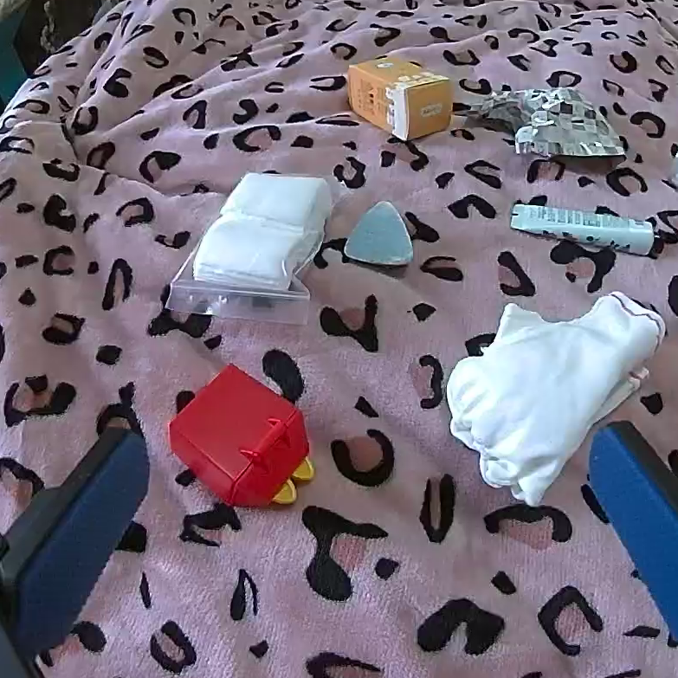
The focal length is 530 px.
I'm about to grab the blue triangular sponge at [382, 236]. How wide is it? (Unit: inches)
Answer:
1.5 in
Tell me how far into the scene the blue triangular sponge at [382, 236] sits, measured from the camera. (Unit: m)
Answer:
0.337 m
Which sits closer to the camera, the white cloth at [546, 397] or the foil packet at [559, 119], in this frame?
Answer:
The white cloth
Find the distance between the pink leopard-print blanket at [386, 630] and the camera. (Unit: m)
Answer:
0.208 m
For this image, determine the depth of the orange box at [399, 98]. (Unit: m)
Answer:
0.392 m
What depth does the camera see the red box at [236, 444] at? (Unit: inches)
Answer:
9.4 in
